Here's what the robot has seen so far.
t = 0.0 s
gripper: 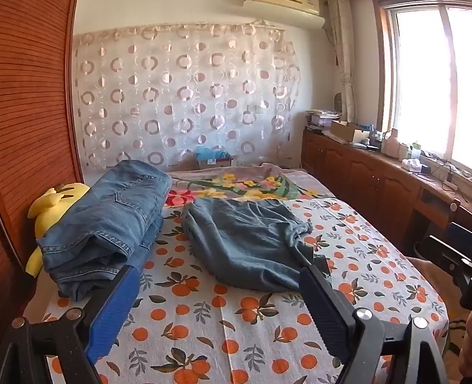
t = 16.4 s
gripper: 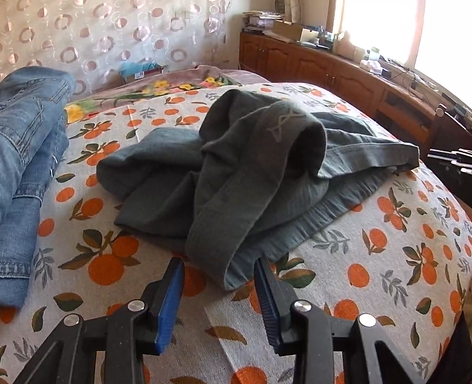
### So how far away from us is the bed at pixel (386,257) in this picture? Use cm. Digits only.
15.1

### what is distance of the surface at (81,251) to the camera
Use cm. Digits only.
13.0

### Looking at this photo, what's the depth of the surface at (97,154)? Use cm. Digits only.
21.0

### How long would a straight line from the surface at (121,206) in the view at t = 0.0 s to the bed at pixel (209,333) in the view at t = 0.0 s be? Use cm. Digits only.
22.7

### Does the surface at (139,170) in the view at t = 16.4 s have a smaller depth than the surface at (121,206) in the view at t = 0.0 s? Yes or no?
Yes.

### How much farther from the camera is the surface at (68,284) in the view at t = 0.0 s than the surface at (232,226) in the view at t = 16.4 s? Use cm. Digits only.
11.0

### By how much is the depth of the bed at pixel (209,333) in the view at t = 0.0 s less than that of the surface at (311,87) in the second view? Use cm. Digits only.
19.8

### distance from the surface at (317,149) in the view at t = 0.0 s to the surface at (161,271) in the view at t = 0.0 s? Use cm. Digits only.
208.2

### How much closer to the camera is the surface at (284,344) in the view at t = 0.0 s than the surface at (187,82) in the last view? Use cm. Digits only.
88.2

